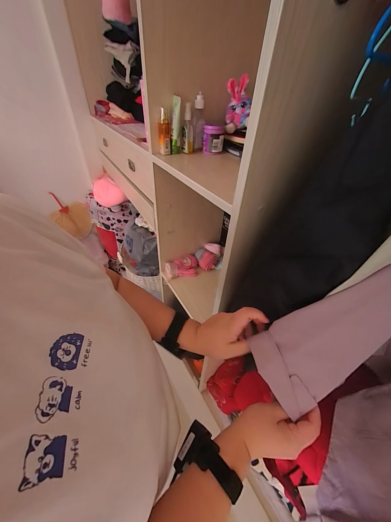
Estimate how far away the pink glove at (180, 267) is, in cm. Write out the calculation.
Endpoints: (163, 270), (198, 264)
Real size ≈ 17.2 cm
Size in pixels = √((198 - 163)² + (270 - 264)²) = 36 px
Focal length ≈ 210 px
Depth = focal length · real size / size in pixels = 210 · 17.2 / 36 = 100.3 cm
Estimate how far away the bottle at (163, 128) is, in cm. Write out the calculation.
Endpoints: (163, 107), (165, 155)
Real size ≈ 14.1 cm
Size in pixels = √((165 - 163)² + (155 - 107)²) = 48 px
Depth = focal length · real size / size in pixels = 210 · 14.1 / 48 = 61.7 cm
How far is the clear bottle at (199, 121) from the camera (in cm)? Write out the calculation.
Endpoints: (199, 91), (198, 150)
Real size ≈ 18.1 cm
Size in pixels = √((199 - 198)² + (150 - 91)²) = 59 px
Depth = focal length · real size / size in pixels = 210 · 18.1 / 59 = 64.4 cm
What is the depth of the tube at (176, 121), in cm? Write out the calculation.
Endpoints: (176, 95), (176, 154)
Real size ≈ 17.6 cm
Size in pixels = 154 - 95 = 59 px
Depth = focal length · real size / size in pixels = 210 · 17.6 / 59 = 62.6 cm
